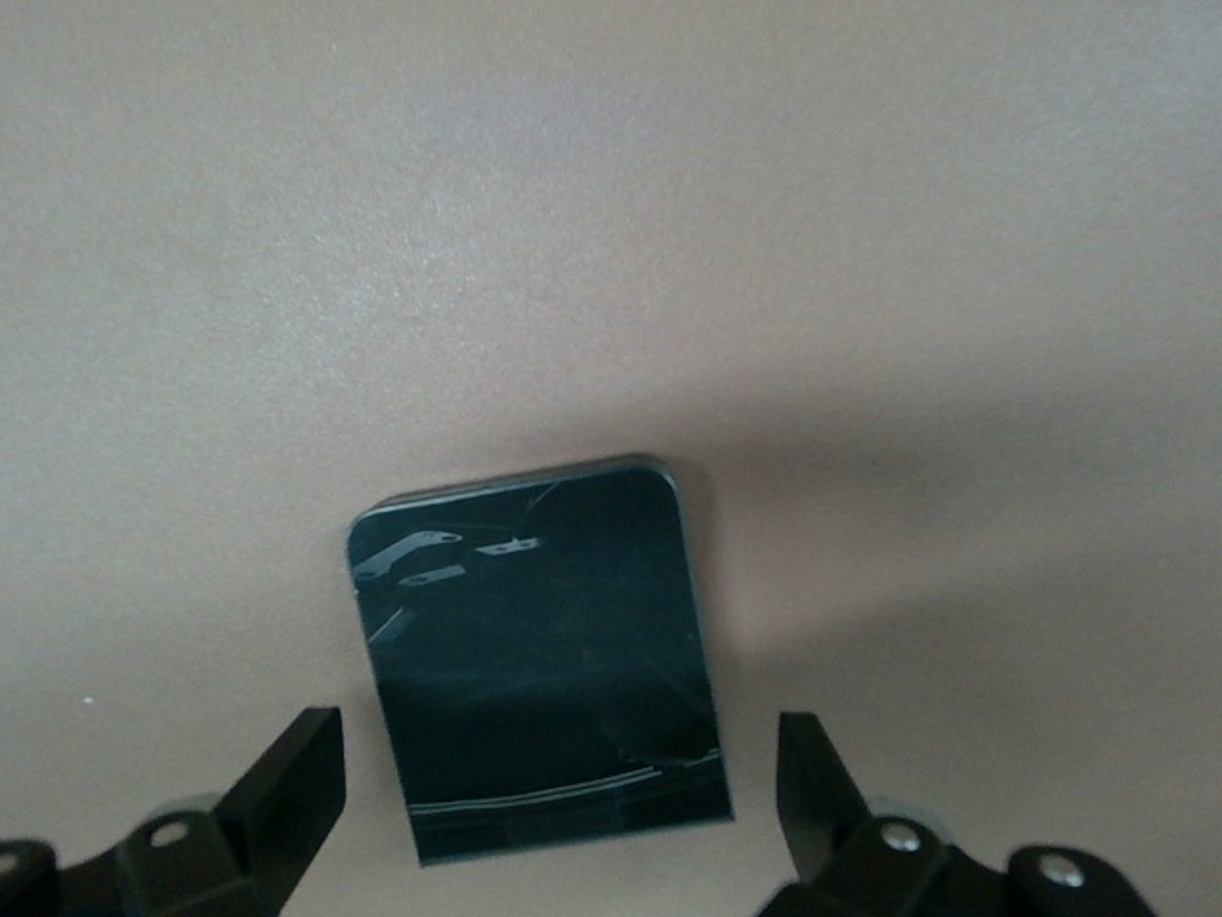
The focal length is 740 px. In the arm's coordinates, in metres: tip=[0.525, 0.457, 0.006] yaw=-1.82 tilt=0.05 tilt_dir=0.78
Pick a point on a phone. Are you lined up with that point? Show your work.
Phone: at (539, 658)
Going straight down, the gripper lands at: (567, 730)
Gap right in the image ≈ -0.005 m
Gap up in the image ≈ 0.017 m
Image right, in the arm's axes = (cos(yaw), sin(yaw)) = (cos(-1.82), sin(-1.82)) = (-0.247, -0.969)
Image up, in the arm's axes = (-sin(yaw), cos(yaw)) = (0.969, -0.247)
Move = gap right · image right + gap up · image up = -0.005 · (-0.247, -0.969) + 0.017 · (0.969, -0.247) = (0.018, 0.001) m
New position = tip + move = (0.525, 0.457) + (0.018, 0.001) = (0.543, 0.458) m
Length of the move = √(0.018² + 0.001²) = 0.018 m
Lined up (within 0.02 m)? 0.018 < 0.02, so yes
